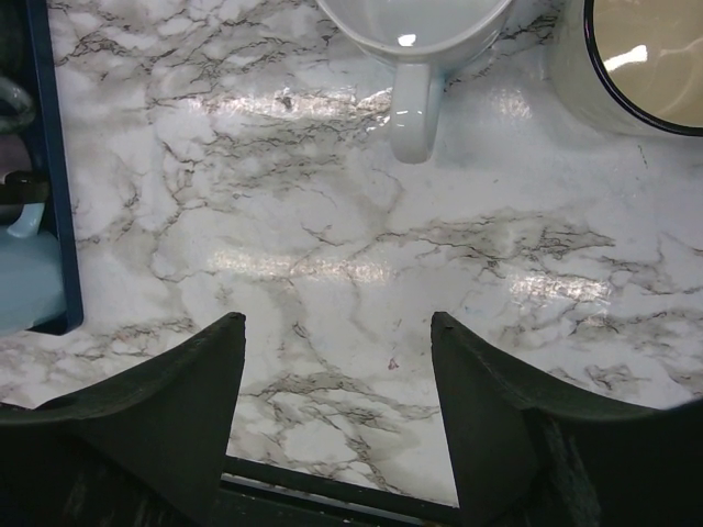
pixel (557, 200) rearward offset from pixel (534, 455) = 0.180 meters
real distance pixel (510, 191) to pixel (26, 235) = 0.336 meters
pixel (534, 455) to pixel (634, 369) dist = 0.245 meters
